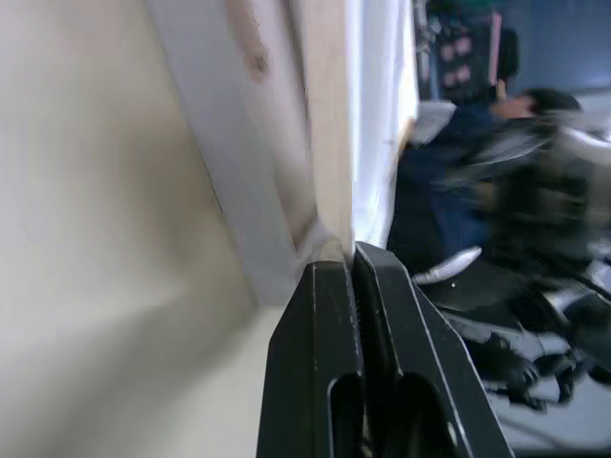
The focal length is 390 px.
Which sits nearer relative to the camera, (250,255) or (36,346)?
(36,346)

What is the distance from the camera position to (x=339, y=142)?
0.077 metres

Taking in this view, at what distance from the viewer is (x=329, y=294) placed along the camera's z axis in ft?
0.229

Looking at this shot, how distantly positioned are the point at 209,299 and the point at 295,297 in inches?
1.40

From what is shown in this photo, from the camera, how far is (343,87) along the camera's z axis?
0.070 meters

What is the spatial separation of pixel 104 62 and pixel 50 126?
1.8cm

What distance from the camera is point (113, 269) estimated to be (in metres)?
0.075

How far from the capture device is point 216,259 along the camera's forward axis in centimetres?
9.8

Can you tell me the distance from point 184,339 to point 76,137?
0.050m

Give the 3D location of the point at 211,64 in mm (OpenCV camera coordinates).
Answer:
(-22, -38, 88)

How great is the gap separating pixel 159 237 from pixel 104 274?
0.015 m

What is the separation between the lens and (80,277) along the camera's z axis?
0.070 m

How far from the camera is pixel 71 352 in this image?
6.8 cm

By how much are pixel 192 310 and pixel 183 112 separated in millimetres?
47

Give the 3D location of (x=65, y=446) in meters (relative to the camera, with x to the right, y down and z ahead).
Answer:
(-0.043, 0.039, 0.067)

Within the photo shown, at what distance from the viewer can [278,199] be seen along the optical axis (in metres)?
0.102

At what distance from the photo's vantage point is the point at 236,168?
0.097 metres

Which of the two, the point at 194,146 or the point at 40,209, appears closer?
the point at 40,209

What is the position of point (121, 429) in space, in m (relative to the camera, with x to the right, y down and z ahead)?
(-0.037, 0.040, 0.076)

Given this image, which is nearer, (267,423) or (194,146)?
(267,423)

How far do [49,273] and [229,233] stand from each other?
0.152 ft
